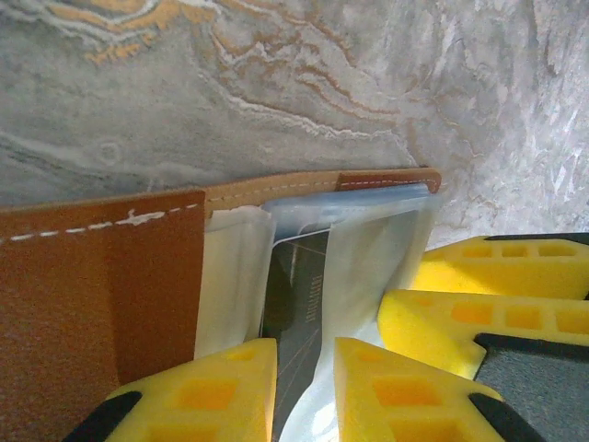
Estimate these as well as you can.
[INFO] shift to point the fingers at the brown card holder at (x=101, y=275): left by 3 cm / up by 4 cm
[INFO] the brown card holder distance from viewpoint: 6 cm
